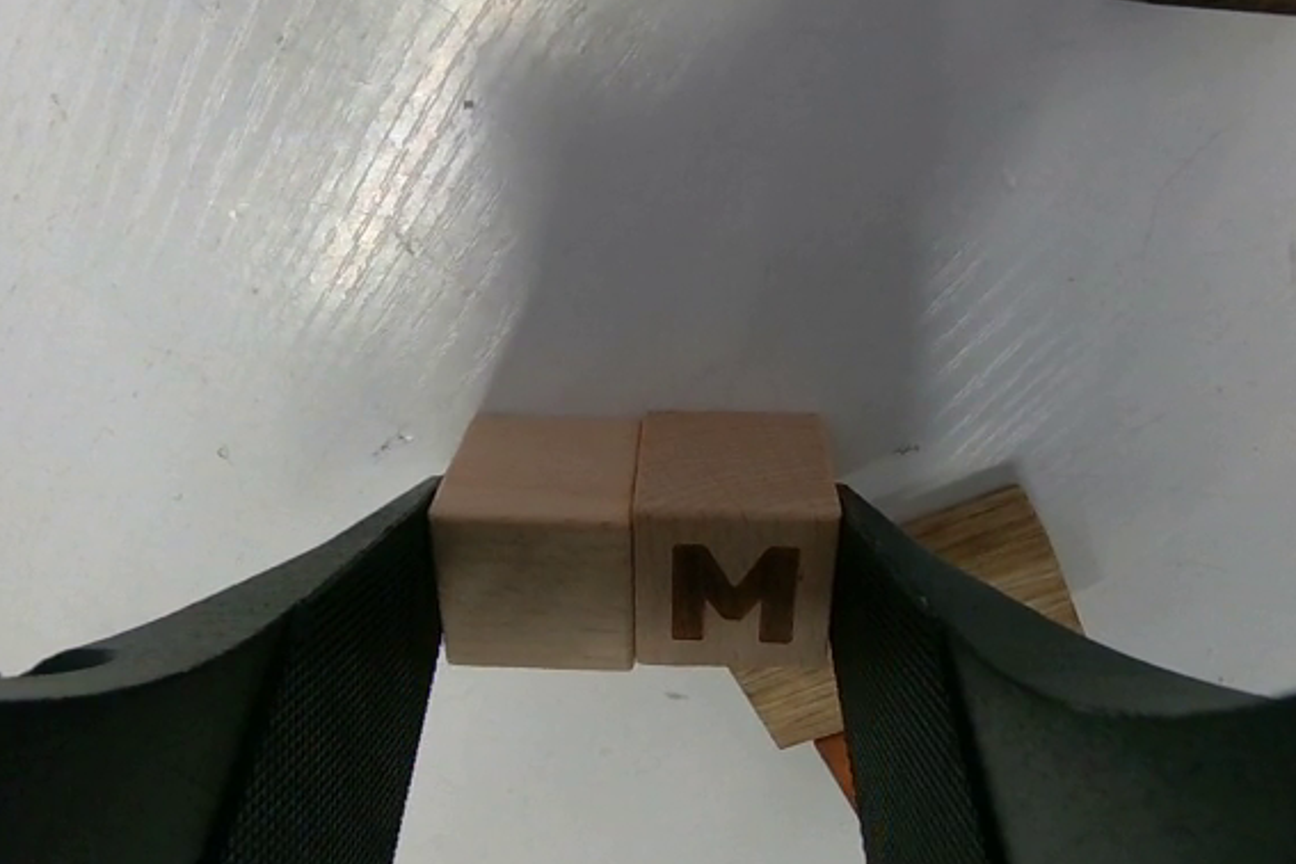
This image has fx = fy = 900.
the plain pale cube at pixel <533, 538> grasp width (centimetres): 3
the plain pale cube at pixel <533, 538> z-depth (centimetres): 13
